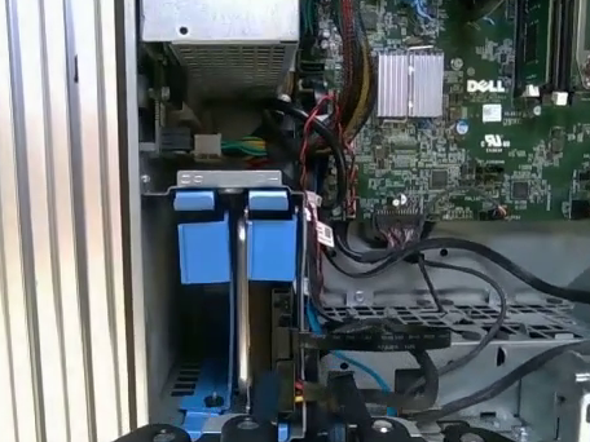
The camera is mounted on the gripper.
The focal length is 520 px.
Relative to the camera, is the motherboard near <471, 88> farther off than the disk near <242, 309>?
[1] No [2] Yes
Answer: 2
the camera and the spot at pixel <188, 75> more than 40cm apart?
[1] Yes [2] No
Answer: 2
